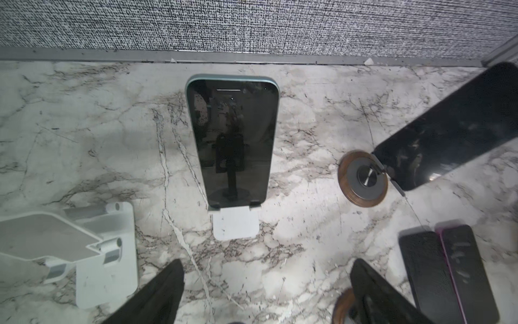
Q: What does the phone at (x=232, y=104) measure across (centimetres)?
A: 6.8 cm
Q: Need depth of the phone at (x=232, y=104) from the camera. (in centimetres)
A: 13.9 cm
